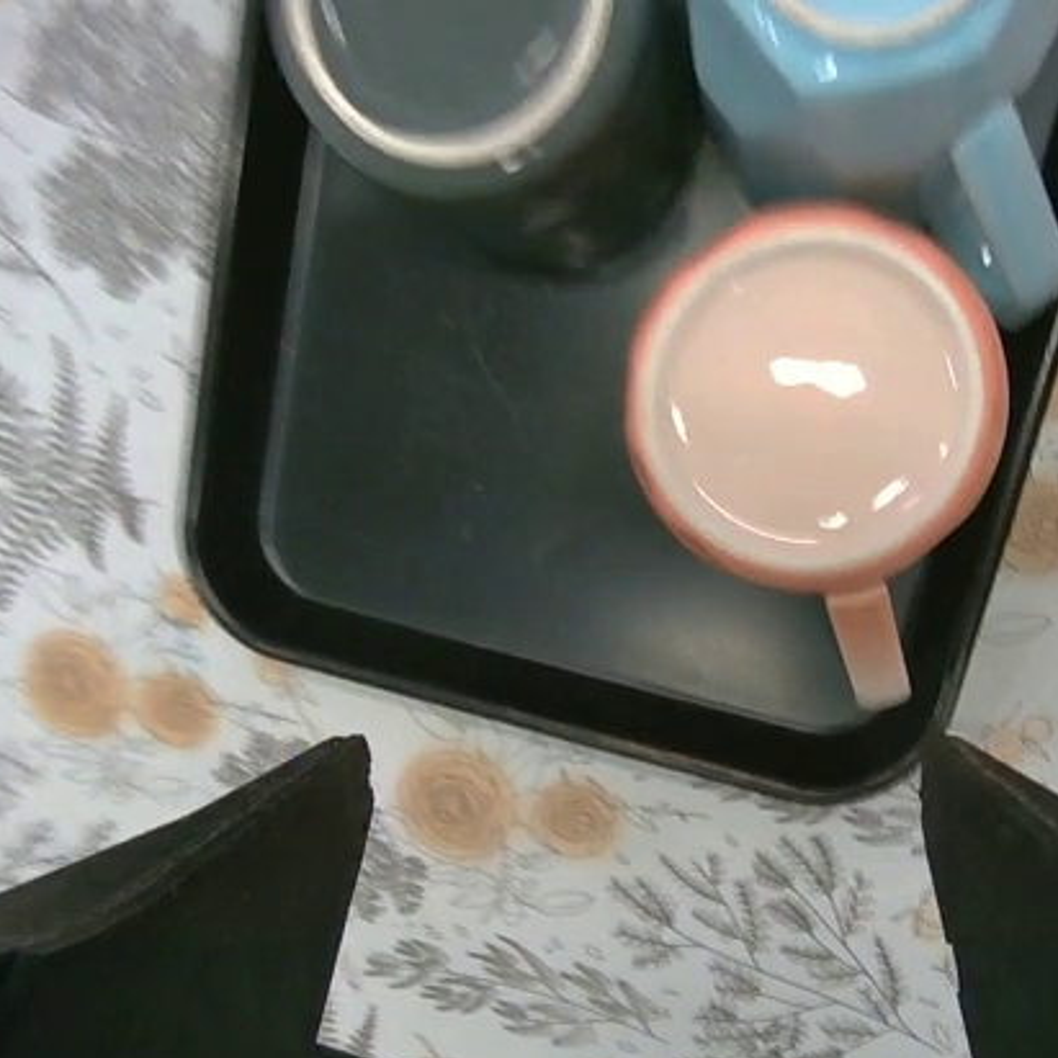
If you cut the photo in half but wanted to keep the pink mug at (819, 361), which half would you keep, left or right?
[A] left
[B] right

B

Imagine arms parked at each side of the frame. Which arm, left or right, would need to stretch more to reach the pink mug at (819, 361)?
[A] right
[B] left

B

